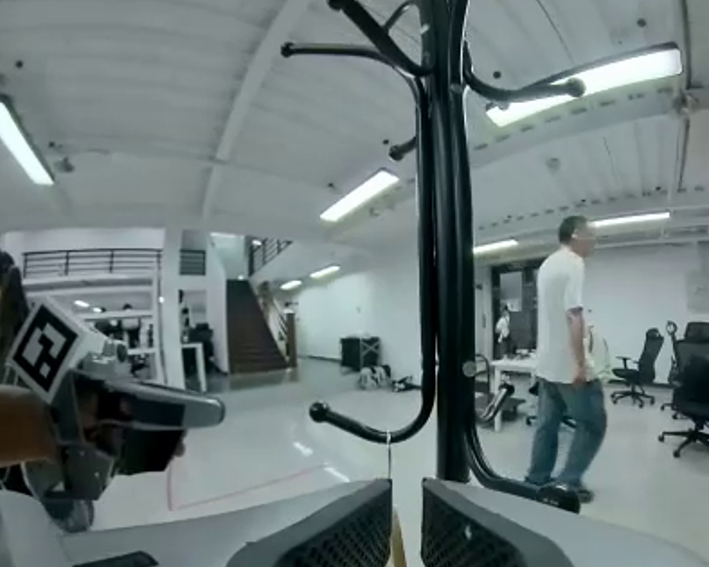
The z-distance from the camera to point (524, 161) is 253.6 centimetres.
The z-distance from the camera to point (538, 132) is 195.8 centimetres.
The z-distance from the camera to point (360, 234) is 489.5 centimetres.
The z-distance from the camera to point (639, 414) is 188.0 centimetres.
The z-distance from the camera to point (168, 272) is 343.6 centimetres.
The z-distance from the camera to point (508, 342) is 256.7 centimetres.
